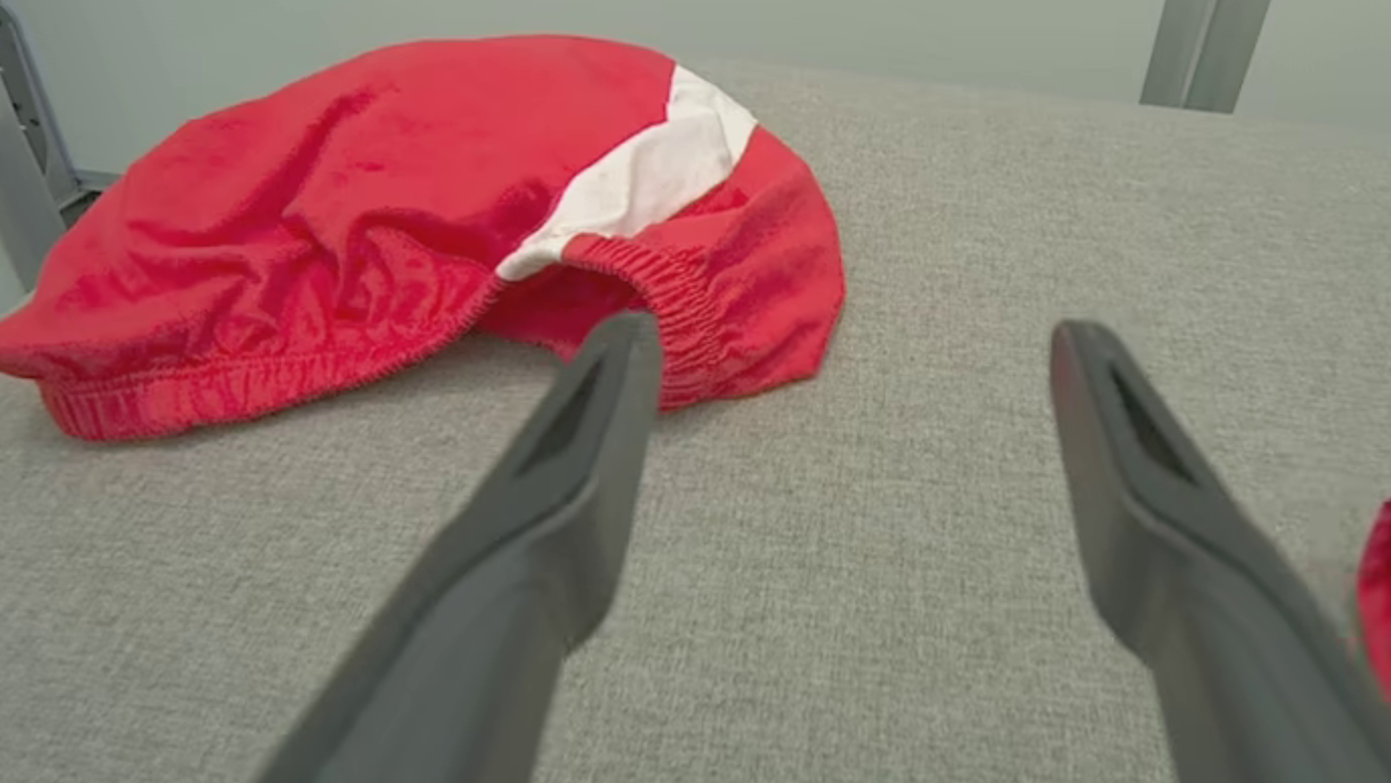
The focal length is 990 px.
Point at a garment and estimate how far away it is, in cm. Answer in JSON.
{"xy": [512, 185], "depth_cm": 28.2}
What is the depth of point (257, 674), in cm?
20.2
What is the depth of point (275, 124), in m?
0.302
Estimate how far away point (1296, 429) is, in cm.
27.2
